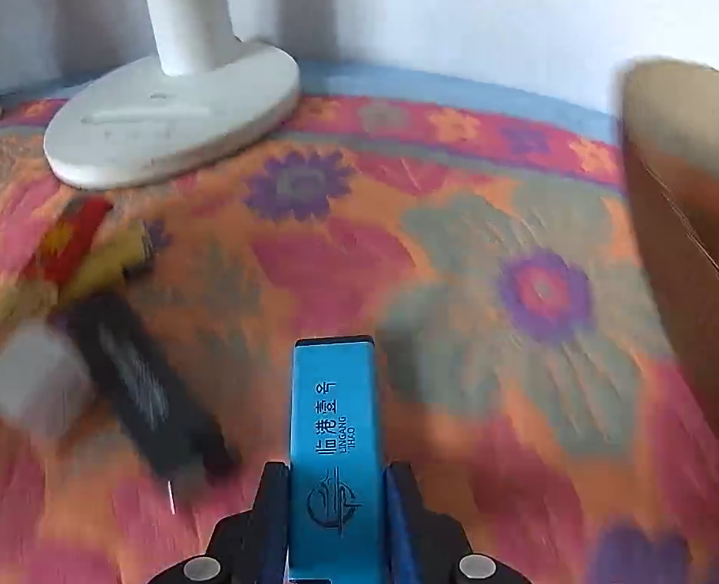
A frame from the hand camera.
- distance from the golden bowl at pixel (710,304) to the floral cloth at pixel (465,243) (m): 0.107
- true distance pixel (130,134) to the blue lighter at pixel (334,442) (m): 0.194
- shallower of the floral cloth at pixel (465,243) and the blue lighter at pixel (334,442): blue lighter
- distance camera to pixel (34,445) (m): 0.122
